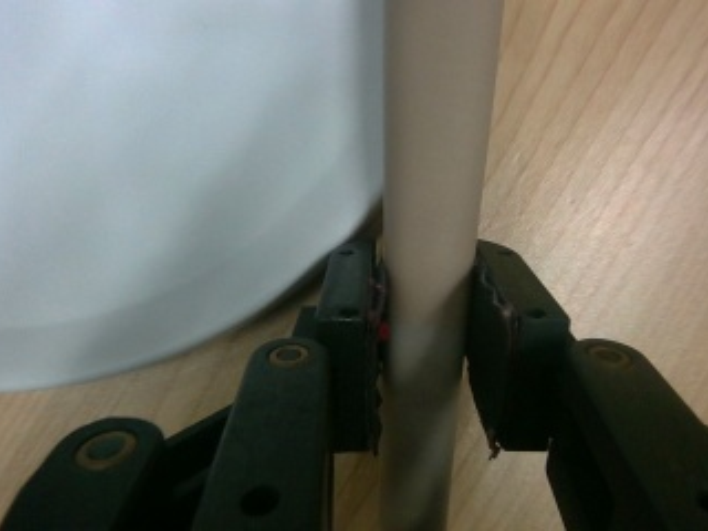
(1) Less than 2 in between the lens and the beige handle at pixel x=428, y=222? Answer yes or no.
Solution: No
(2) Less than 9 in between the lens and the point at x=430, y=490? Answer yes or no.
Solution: Yes
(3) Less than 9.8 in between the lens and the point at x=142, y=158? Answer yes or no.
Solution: Yes
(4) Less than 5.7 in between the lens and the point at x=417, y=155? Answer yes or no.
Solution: Yes
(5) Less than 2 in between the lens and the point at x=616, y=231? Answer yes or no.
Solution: No
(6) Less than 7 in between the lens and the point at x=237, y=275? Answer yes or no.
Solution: Yes
